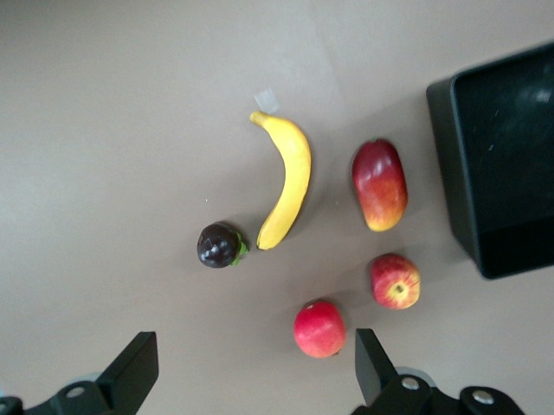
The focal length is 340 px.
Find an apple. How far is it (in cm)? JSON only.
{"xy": [393, 274], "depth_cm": 44.3}
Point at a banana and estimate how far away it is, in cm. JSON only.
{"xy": [289, 140], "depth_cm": 42.2}
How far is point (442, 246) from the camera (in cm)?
48.8
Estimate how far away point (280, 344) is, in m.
0.560
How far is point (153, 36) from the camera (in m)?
0.419
